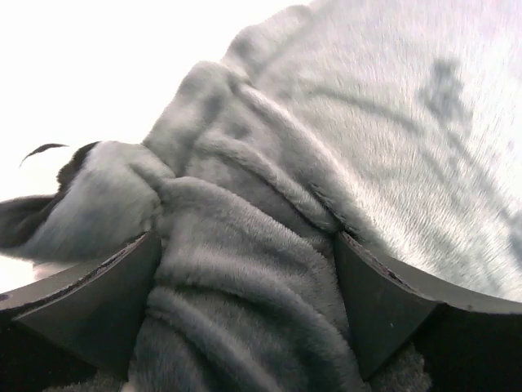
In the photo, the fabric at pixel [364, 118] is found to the right of the gripper.
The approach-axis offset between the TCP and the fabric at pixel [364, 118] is 4.7 cm.
